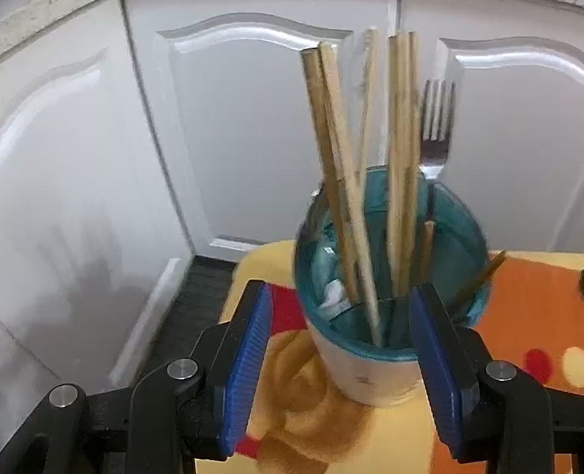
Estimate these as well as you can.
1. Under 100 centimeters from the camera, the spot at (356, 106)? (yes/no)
yes
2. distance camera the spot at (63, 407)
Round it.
Roughly 7 centimeters.
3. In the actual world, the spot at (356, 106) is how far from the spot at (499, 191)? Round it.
About 30 centimeters apart.
